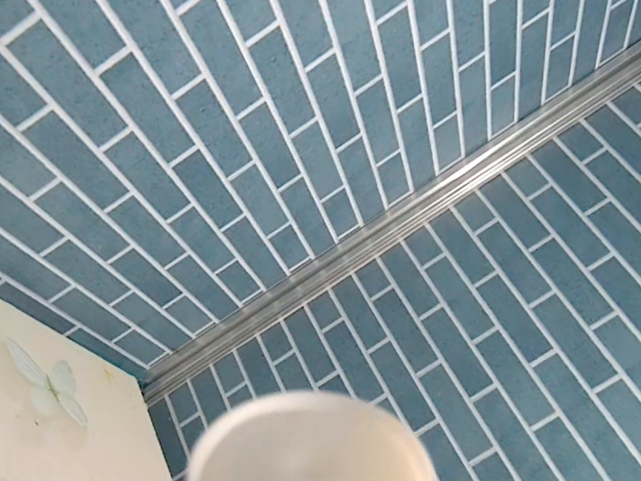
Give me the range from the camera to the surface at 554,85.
86.1 centimetres

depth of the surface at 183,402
84.2 centimetres

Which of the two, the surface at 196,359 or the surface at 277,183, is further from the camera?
The surface at 196,359

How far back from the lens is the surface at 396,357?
79.3 centimetres

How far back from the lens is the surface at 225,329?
85.5 centimetres

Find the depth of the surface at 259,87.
62.4 centimetres

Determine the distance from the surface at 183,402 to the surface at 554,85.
64.9 centimetres

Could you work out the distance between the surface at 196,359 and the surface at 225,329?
5.8 centimetres

